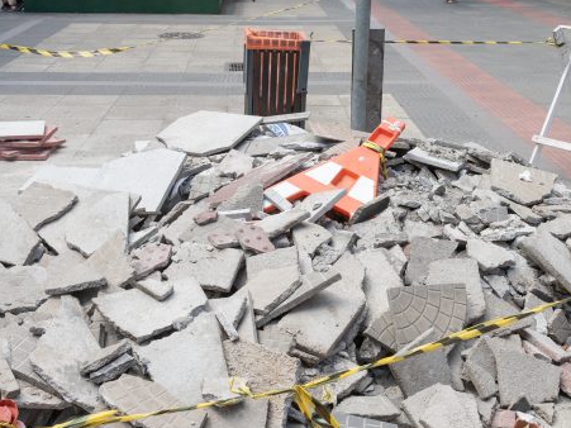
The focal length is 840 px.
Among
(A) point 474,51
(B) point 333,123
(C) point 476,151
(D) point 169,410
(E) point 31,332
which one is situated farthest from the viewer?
(A) point 474,51

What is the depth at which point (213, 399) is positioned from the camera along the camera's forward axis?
342 cm

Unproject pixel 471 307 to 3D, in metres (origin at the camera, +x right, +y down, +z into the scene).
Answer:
(0.90, 0.45, 4.11)

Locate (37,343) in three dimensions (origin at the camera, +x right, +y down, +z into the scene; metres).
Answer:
(-1.10, 0.58, 3.70)

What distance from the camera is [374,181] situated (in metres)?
5.45

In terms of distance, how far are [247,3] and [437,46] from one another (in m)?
7.90

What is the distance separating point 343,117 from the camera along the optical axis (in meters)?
8.87

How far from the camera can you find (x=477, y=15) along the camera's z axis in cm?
1790

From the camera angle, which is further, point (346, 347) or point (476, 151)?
point (476, 151)

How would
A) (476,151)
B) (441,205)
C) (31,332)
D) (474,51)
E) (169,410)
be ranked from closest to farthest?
1. (169,410)
2. (31,332)
3. (441,205)
4. (476,151)
5. (474,51)

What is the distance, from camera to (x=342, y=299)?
13.3 feet

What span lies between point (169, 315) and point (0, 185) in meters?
3.38

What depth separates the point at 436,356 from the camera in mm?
3869

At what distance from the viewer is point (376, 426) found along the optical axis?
138 inches

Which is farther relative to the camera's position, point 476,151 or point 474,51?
point 474,51

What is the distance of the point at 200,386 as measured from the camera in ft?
11.5

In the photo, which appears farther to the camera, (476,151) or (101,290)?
(476,151)

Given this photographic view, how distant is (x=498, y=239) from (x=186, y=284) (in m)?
1.87

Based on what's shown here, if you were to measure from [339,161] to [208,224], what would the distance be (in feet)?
3.64

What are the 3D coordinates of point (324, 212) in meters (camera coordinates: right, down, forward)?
(0.23, -0.01, 5.06)

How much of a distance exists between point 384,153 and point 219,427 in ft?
10.5

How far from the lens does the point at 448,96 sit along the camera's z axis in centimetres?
1003

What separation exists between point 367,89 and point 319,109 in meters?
1.41
